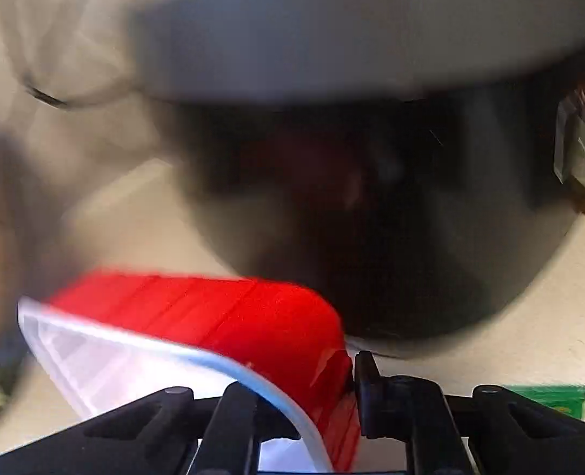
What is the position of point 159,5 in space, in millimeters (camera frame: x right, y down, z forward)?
(-64, -108, 158)

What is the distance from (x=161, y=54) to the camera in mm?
181

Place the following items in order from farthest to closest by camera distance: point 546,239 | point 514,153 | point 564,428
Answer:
point 546,239
point 514,153
point 564,428

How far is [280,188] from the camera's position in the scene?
17.8 cm

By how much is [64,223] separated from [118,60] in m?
0.187

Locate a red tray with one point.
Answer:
(240,326)

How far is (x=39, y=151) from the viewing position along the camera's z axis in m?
0.368

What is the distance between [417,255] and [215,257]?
22.6cm

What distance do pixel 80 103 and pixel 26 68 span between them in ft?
0.254

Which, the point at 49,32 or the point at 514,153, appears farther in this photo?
the point at 49,32

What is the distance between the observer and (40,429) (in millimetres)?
248

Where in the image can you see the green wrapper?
(549,399)

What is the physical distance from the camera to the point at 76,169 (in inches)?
15.74

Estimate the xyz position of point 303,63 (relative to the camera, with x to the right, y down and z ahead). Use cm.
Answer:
(0.3, -6.2, 13.5)

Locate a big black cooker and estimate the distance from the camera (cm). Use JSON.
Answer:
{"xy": [370, 180], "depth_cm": 15.4}

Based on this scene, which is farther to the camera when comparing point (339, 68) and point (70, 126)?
point (70, 126)

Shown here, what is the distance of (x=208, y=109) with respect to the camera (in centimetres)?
17.7

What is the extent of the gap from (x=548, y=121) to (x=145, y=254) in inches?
14.74

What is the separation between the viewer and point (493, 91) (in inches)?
5.17

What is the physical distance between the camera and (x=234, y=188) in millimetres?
205
